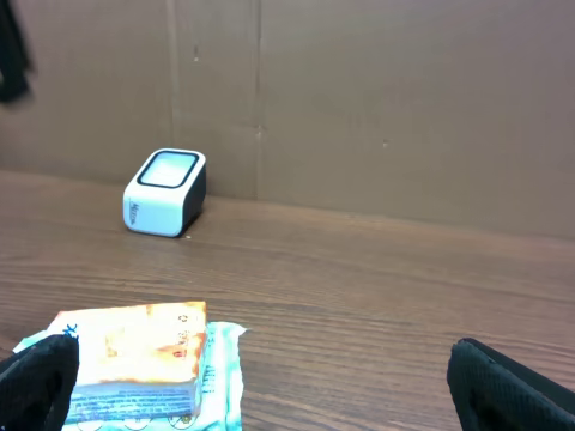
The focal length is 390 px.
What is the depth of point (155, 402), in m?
0.159
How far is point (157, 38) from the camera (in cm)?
59.4
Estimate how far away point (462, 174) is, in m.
0.561
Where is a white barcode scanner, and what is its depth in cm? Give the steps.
Pixel: (164, 190)
Edge pixels: (127, 186), (204, 197)
Size in pixels = sqrt((204 - 127)**2 + (197 - 186)**2) = 78 px
True size ~ 10.9 cm
Depth = focal length * true size / size in pixels = 390 * 10.9 / 78 = 54.5 cm
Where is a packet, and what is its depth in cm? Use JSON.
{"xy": [144, 357], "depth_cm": 16.4}
